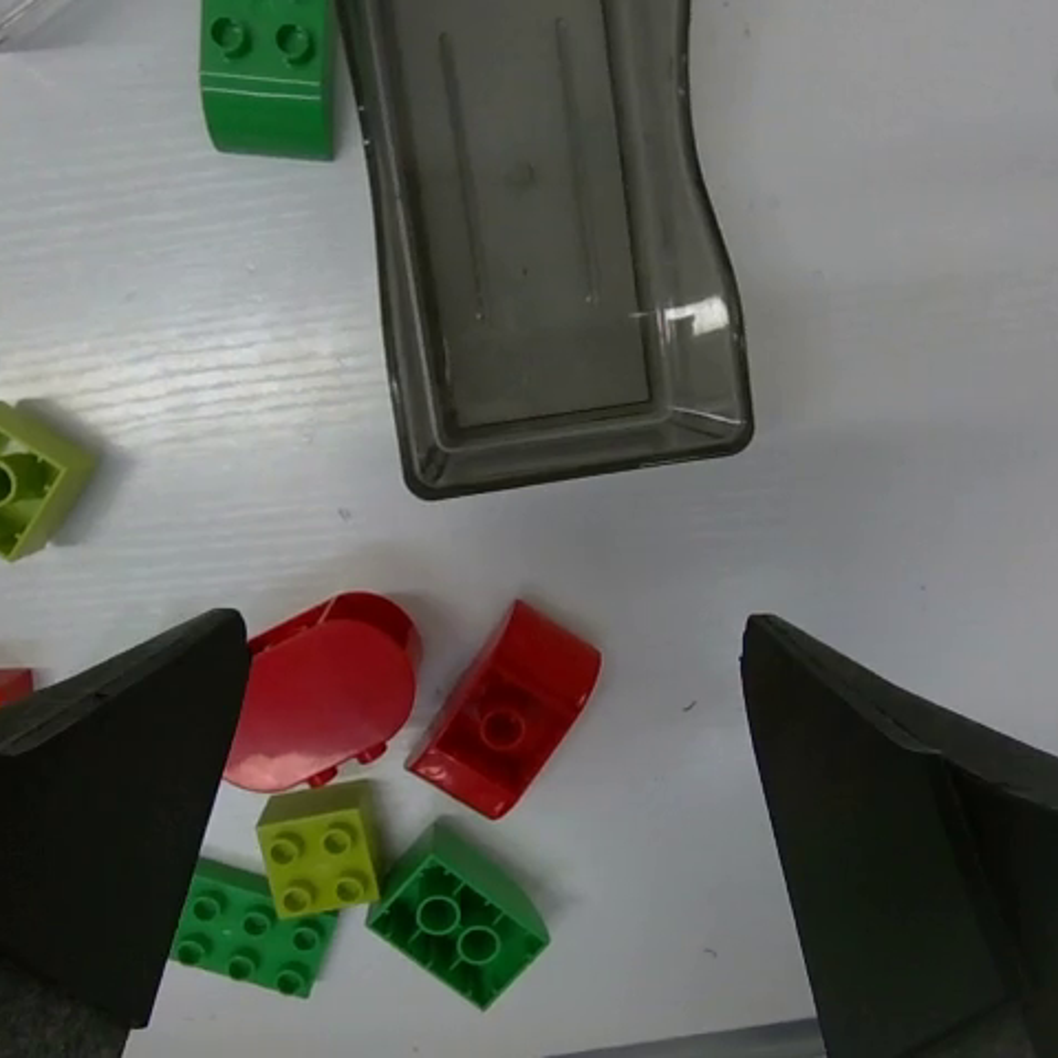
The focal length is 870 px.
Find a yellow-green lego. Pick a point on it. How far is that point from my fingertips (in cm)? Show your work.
Where the fingertips would meet: pixel (490, 634), depth ≈ 14.9 cm
Yellow-green lego: pixel (316, 832), depth ≈ 25.6 cm
Forward = object depth - fingertip depth = 25.6 - 14.9 = 10.7 cm
Right of the fingertips ≈ -5.6 cm
Down from the fingertips ≈ 7.3 cm
Total distance = √(forward² + right² + down²) = √(10.7² + (-5.6)² + 7.3²) = 14.1 cm
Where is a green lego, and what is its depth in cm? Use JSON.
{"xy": [3, 479], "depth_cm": 24.1}
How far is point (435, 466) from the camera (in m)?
0.216
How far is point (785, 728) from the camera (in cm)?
12.4
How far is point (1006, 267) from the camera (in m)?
0.257
